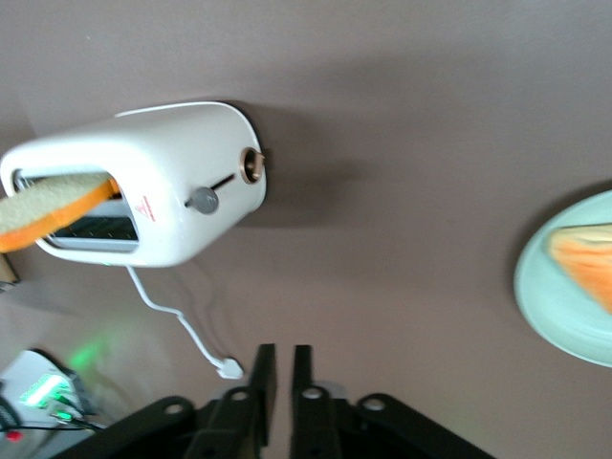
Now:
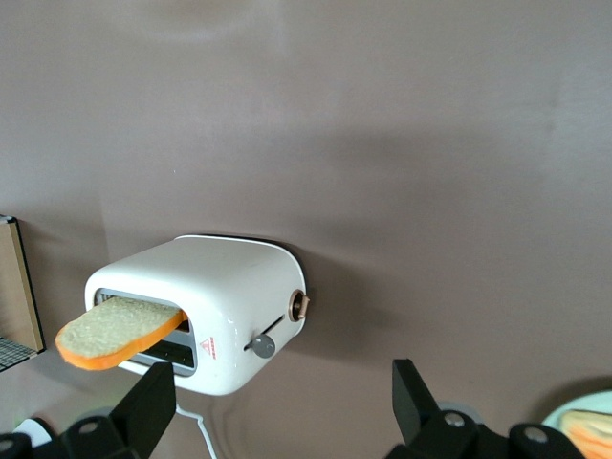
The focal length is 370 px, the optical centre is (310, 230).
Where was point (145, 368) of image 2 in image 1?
[90, 254]
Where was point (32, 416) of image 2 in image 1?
[30, 348]
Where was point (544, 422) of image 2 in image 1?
[527, 245]
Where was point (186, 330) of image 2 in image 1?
[119, 198]
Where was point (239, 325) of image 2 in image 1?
[172, 177]
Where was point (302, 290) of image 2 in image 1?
[255, 148]
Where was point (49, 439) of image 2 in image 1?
[51, 366]
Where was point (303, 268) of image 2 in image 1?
[255, 126]
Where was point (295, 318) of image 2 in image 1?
[251, 180]
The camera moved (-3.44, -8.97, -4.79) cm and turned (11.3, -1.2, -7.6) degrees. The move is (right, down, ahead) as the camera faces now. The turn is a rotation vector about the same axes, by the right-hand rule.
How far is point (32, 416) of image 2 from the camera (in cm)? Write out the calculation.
Match in image 1: (30, 348)
Lens distortion: small
With the camera's turn undone = (30, 348) rotated by (-11.3, 1.2, 7.6) degrees = (2, 390)
Parallax in x = 2 - 32 = -30 px
Pixels from centre = 2 - 310 = -308 px
Depth = (focal length * move right - pixels from centre * move ahead) / parallax = (370 * (-3.44) - (-308) * (-4.79)) / (-30) = (-1272.8 - 1475.32) / (-30) = -2748.12 / (-30) = 91.6 cm
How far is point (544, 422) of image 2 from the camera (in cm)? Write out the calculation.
Match in image 1: (527, 245)
Lens distortion: small
With the camera's turn undone = (527, 245) rotated by (-11.3, 1.2, 7.6) degrees = (537, 351)
Parallax in y = 351 - 422 = -71 px
Pixels from centre = 351 - 230 = 121 px
Depth = (focal length * move down - pixels from centre * move ahead) / parallax = (370 * (-8.97) - 121 * (-4.79)) / (-71) = (-3318.9 - (-579.59)) / (-71) = -2739.31 / (-71) = 38.6 cm
